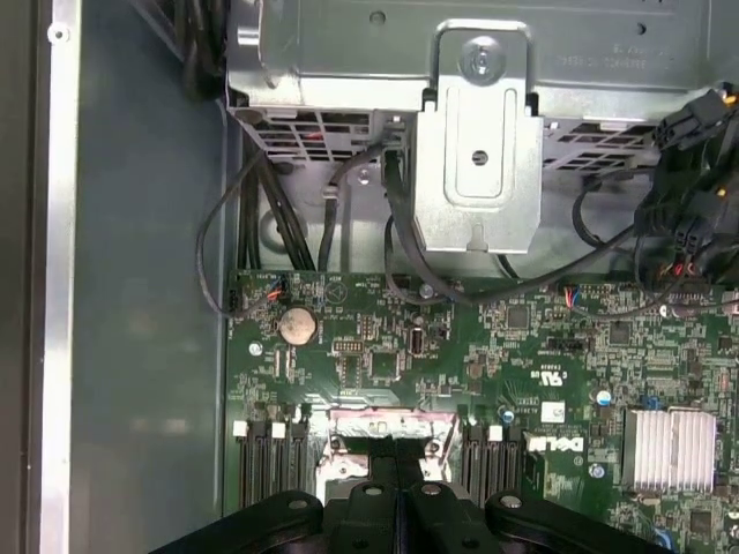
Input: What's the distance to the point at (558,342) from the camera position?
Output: That's 25.4 centimeters.
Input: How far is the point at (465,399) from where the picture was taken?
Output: Roughly 25.9 centimeters.
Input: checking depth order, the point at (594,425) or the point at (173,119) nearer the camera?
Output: The point at (173,119) is closer.
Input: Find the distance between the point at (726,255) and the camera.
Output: 25.7 centimeters or so.
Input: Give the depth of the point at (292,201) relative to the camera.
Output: Around 27.4 centimeters.
